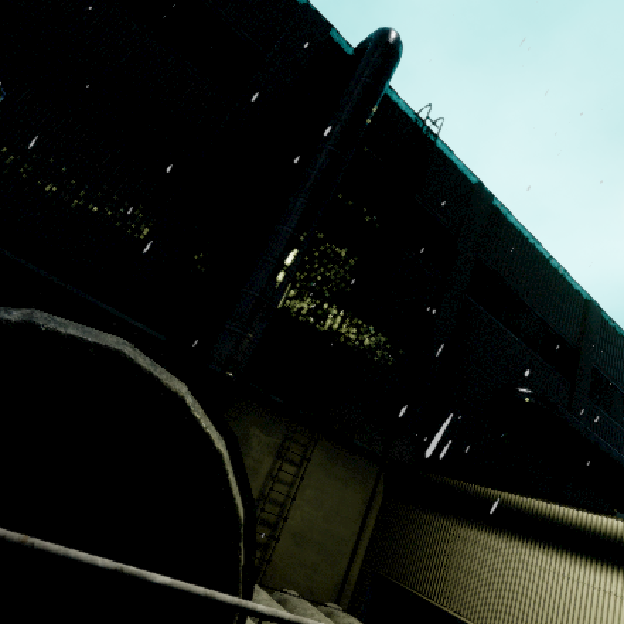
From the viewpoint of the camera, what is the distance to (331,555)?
11.2 meters

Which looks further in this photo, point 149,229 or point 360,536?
point 360,536

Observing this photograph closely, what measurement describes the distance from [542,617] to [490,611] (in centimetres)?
100

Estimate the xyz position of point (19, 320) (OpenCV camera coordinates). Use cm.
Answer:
(-97, 2, 155)

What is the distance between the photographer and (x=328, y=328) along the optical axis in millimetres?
11833

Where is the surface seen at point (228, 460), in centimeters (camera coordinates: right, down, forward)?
(-35, 62, 195)

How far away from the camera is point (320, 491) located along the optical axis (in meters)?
11.2

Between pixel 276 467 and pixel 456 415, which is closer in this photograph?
pixel 276 467

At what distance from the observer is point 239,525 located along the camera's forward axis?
1875mm

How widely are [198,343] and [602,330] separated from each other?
58.9 feet

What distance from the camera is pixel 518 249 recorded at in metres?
16.8

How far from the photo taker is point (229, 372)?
8685 mm

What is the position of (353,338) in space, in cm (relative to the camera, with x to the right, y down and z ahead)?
(112, 70, 1221)

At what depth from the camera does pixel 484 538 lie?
30.2ft

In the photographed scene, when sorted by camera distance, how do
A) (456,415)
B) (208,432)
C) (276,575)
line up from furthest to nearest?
(456,415), (276,575), (208,432)

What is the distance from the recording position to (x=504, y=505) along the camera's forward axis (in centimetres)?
921

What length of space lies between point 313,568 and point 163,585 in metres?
10.7

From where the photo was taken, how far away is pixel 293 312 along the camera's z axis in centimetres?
1132

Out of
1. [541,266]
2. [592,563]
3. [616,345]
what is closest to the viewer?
[592,563]

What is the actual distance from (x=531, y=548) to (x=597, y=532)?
125cm

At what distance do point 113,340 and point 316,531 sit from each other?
10627 mm

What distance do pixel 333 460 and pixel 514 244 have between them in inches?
426

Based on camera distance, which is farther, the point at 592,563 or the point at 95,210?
the point at 95,210
